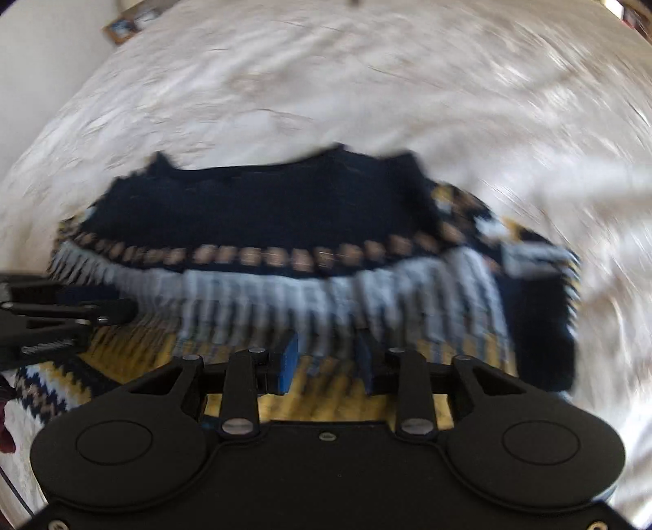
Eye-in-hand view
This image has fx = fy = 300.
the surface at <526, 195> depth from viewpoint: 17.5 cm.
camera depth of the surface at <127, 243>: 20.6 cm.
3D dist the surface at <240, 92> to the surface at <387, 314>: 29.4 cm.
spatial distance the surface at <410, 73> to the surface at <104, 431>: 33.6 cm.
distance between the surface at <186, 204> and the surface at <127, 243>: 5.9 cm.
